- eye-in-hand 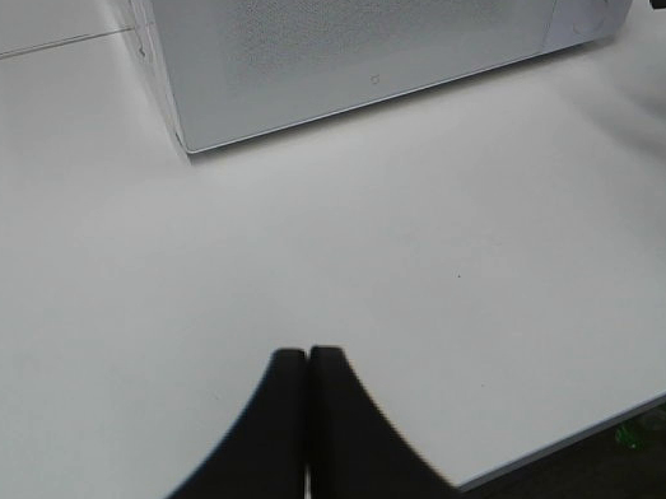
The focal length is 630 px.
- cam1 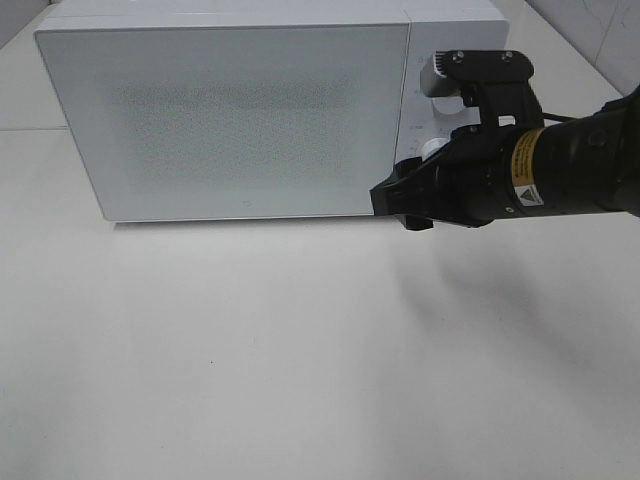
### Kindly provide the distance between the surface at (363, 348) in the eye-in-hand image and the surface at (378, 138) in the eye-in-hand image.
21.3cm

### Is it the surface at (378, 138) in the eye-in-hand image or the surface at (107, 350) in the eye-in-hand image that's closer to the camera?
the surface at (107, 350) in the eye-in-hand image

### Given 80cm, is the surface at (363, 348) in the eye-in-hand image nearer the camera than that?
yes

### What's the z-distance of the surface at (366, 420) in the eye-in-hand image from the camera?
9.1cm

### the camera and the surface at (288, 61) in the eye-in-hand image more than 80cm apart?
no

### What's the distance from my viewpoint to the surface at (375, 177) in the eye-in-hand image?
51.9cm

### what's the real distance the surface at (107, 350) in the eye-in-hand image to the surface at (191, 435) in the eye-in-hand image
8.7cm

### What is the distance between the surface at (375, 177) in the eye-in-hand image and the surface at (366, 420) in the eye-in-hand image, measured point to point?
43.8cm

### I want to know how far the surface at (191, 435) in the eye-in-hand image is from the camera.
37.7cm

